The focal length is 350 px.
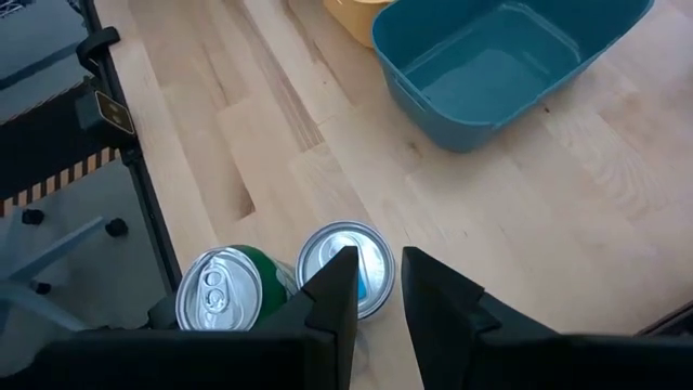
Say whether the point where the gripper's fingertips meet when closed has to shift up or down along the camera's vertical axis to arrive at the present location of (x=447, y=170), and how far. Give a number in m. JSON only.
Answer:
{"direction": "up", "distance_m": 0.044}

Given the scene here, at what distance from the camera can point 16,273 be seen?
111.4 cm

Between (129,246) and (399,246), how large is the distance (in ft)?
4.102

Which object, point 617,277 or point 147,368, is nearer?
point 147,368

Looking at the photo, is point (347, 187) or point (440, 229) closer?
point (440, 229)

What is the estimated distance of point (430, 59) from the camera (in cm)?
37.1

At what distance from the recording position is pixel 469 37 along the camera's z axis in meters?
0.374

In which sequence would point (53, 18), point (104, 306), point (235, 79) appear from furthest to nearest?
point (53, 18) → point (104, 306) → point (235, 79)

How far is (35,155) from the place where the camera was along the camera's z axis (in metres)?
1.452

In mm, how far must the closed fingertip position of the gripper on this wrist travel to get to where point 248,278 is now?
114

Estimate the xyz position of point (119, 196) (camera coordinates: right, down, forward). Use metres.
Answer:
(-0.866, -0.005, 1.323)

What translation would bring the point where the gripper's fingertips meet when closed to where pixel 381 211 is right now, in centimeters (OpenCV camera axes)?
(2.1, -0.6, 21.8)

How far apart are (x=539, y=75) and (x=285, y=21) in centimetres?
29.4

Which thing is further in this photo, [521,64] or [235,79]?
[235,79]

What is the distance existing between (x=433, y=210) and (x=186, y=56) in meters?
0.351

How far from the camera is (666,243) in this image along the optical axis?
0.282 meters

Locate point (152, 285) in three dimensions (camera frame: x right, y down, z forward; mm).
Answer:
(-664, 297, 1185)

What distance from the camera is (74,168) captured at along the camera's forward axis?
1399mm

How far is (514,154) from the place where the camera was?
0.326 meters

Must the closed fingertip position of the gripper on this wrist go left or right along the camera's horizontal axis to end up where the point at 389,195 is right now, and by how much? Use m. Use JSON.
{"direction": "right", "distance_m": 0.029}

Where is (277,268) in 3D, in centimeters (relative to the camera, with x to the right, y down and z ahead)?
(-4.4, 4.4, 22.1)

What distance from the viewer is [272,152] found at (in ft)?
1.202

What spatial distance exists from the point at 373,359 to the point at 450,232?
0.415 feet

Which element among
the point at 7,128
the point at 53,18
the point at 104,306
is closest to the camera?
the point at 104,306

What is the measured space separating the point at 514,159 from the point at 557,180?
40mm

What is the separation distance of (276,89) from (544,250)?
0.312 m

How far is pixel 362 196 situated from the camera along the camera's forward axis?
335 millimetres
